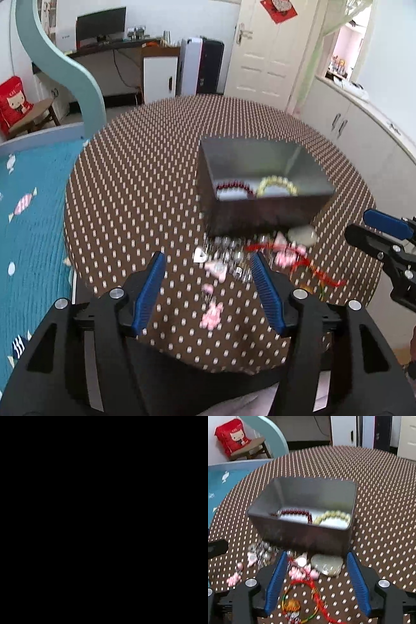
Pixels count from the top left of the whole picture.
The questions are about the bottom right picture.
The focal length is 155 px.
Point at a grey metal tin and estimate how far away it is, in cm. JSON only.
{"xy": [302, 535], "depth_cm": 19.4}
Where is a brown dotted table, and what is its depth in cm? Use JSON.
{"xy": [404, 515], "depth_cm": 25.1}
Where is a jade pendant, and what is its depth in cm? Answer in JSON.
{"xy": [327, 564], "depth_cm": 19.9}
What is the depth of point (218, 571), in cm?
20.9
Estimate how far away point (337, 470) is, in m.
0.377
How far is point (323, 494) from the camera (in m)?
0.258
